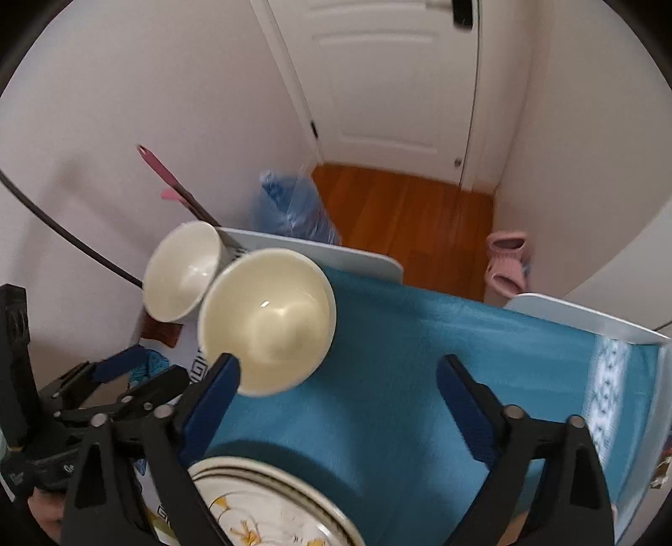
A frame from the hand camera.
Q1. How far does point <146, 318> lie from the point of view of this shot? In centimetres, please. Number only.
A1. 26

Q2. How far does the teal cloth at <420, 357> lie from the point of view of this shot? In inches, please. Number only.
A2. 7

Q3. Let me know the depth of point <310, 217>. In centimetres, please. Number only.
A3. 83

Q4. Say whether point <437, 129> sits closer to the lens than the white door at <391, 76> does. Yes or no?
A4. No.

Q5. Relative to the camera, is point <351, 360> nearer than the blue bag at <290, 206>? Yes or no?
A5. Yes.

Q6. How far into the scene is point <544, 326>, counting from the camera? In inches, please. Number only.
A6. 7

